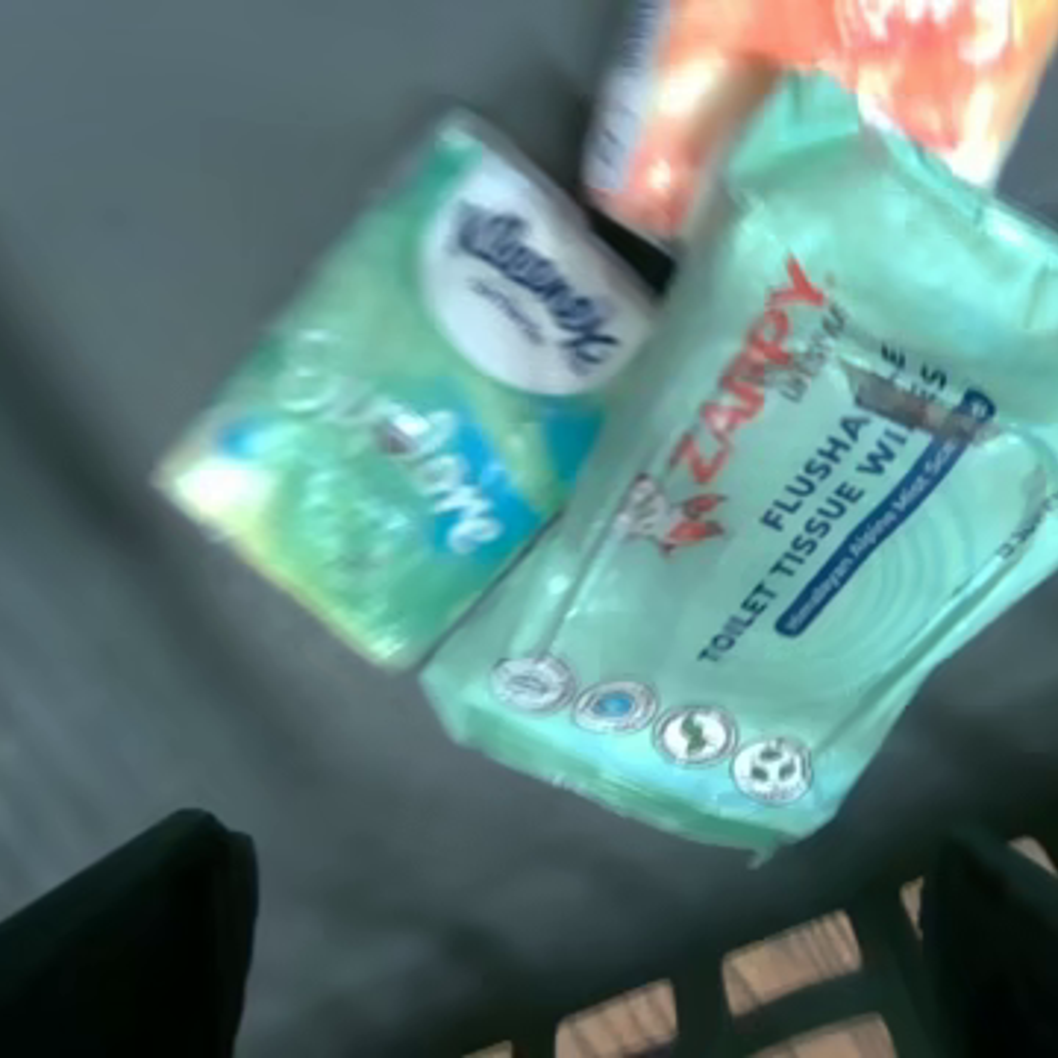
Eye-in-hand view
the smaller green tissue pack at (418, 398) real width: 50 mm
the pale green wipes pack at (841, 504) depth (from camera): 139 mm
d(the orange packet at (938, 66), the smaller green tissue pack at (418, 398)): 88 mm
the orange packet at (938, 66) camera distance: 132 mm
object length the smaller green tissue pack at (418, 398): 76 mm
